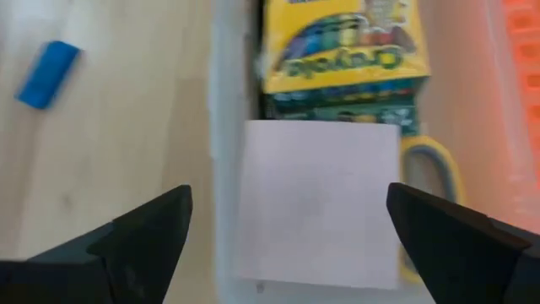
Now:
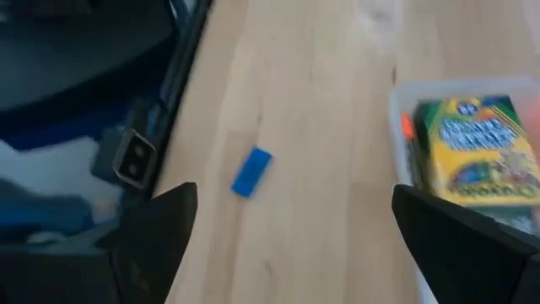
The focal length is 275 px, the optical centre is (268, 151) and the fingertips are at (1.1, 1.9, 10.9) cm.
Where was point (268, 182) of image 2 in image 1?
[74, 85]
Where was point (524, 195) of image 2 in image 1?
[381, 64]
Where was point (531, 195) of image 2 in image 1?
[392, 63]
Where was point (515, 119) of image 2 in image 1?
out of view
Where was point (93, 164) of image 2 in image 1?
out of view
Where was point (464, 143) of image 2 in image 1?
out of view
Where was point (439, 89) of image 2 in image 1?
out of view
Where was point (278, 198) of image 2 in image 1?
[83, 108]
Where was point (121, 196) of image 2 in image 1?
out of view
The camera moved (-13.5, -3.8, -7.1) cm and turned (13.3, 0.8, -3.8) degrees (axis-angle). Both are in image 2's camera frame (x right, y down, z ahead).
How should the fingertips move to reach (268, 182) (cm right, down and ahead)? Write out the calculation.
Match in image 1: (74, 85)
Lens distortion: small
Corrected for the turn = (74, 85) rotated by (-13.3, -0.8, 3.8) degrees = (77, 137)
Disparity in x = 77 - 268 = -191 px
Pixels from centre = 77 - 268 = -191 px
Depth = (focal length × move right - pixels from centre × move ahead) / disparity = (275 × (-13.5) - (-191) × (-7.1)) / (-191) = (-3712.5 - 1356.1) / (-191) = -5068.6 / (-191) = 26.5 cm
Right of the camera = (x - centre x) × depth / focal length = (268 - 268) × 26.5 / 275 = 0.0 cm
Down from the camera = (y - centre y) × depth / focal length = (182 - 151) × 26.5 / 275 = 3.0 cm
Offset = (right, down, depth) - fingertips = (0.0, 3.0, 26.5) - (1.1, 1.9, 10.9) = (-1.1, 1.1, 15.6) cm
Between the fingers? no
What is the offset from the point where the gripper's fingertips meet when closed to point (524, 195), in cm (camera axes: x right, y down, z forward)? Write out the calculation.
Match in image 1: (381, 64)
Lens distortion: small
Corrected for the turn = (381, 64) rotated by (-13.3, -0.8, 3.8) degrees = (375, 138)
Disparity in x = 375 - 524 = -149 px
Pixels from centre = 375 - 268 = 107 px
Depth = (focal length × move right - pixels from centre × move ahead) / disparity = (275 × (-13.5) - 107 × (-7.1)) / (-149) = (-3712.5 - (-759.7)) / (-149) = -2952.8 / (-149) = 19.8 cm
Right of the camera ≈ 18.7 cm
Down from the camera ≈ 3.2 cm
Offset = (right, down, depth) - fingertips = (18.7, 3.2, 19.8) - (1.1, 1.9, 10.9) = (17.6, 1.3, 8.9) cm
Between the fingers? no
